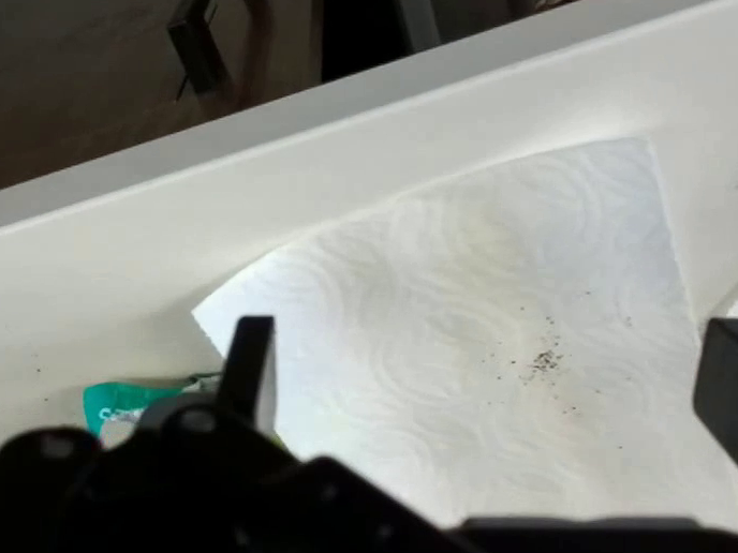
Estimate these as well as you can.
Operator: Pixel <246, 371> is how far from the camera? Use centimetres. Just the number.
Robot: 13.5
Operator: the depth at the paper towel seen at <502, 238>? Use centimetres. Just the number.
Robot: 30.4
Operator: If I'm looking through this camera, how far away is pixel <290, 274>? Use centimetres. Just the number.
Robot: 30.7
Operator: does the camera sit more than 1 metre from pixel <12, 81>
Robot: no
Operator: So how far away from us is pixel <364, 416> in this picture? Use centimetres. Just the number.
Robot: 35.8
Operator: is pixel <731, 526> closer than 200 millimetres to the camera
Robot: no
